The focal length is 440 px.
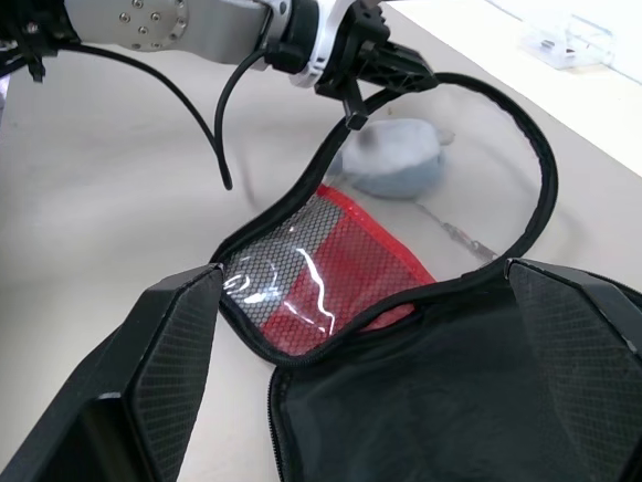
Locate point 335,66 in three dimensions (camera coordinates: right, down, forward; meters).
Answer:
(0.010, -0.117, 0.291)

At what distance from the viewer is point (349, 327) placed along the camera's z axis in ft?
0.832

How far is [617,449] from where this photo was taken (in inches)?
2.64

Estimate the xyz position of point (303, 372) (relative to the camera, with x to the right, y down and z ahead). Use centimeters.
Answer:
(-1.0, 7.3, 24.4)

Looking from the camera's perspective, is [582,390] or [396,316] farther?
[396,316]

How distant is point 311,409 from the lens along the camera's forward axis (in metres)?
0.232

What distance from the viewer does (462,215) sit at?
351mm

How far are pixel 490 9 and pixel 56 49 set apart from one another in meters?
0.746

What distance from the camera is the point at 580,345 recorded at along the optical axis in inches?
3.00

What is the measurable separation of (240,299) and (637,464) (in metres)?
0.233

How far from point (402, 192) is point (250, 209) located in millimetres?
124

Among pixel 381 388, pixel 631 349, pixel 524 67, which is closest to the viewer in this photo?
pixel 631 349

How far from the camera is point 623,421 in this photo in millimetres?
66

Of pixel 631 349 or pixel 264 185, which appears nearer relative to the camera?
pixel 631 349

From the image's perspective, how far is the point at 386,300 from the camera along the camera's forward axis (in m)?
0.266

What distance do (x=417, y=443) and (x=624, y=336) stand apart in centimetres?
17.7

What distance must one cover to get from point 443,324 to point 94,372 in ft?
0.761

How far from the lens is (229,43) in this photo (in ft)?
0.893

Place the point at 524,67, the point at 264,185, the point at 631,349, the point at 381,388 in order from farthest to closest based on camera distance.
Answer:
the point at 524,67 → the point at 264,185 → the point at 381,388 → the point at 631,349

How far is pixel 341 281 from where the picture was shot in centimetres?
28.3

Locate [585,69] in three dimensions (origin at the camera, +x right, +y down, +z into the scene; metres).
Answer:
(0.369, -0.240, 0.601)

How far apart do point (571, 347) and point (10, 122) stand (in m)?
0.479

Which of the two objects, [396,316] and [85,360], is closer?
[85,360]
